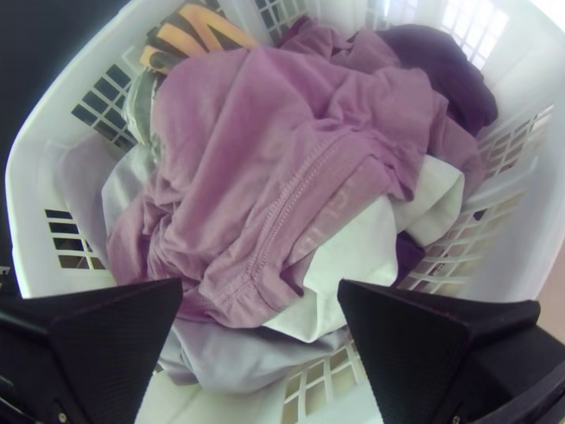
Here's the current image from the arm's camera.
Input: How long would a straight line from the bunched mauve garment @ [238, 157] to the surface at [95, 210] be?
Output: About 17.9 cm.
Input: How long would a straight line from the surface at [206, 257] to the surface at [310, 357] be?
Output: About 10.4 cm.
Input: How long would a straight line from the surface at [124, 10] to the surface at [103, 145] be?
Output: About 17.0 cm.
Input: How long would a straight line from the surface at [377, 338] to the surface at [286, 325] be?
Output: About 10.5 cm.
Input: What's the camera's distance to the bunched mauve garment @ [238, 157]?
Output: About 15.6 cm.
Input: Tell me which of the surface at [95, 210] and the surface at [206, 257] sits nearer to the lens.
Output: The surface at [206, 257].
